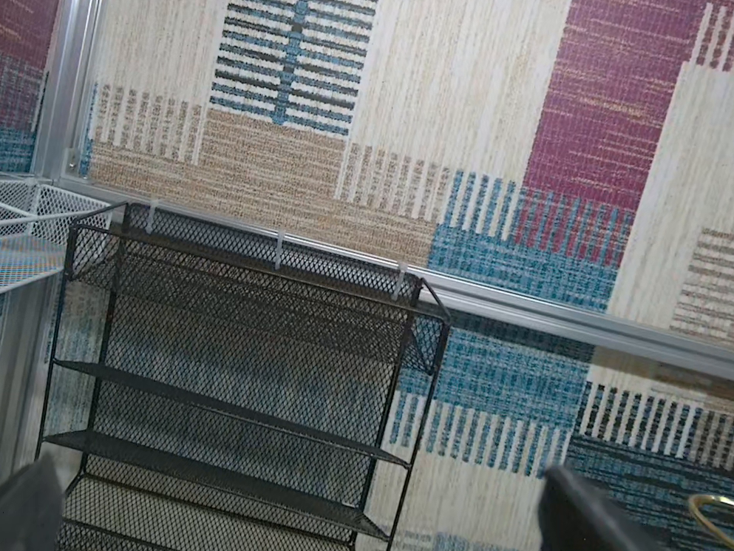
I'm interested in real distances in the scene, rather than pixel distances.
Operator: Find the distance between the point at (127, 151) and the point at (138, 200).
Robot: approx. 2.5 inches
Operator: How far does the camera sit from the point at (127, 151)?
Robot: approx. 20.3 inches
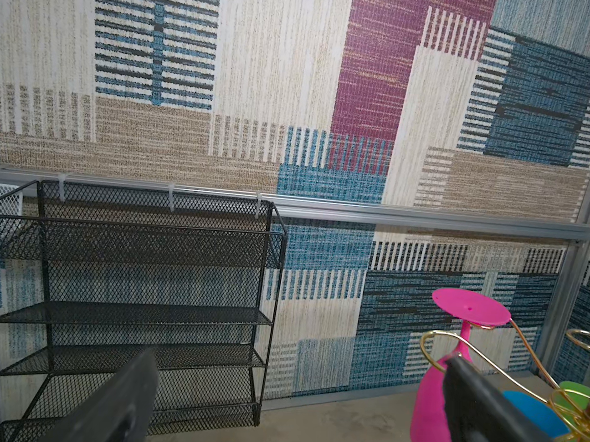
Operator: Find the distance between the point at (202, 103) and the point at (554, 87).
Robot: approx. 28.0 inches
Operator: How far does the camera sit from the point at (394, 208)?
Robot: approx. 22.0 inches
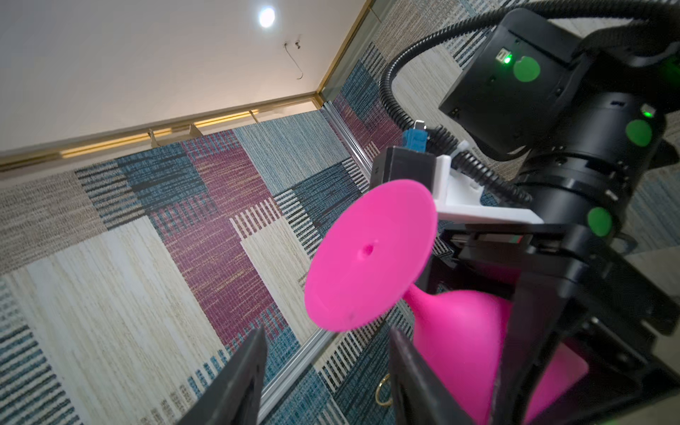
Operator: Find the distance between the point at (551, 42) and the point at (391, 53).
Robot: approx. 26.0 inches
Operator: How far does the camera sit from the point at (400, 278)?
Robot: approx. 3.3 inches
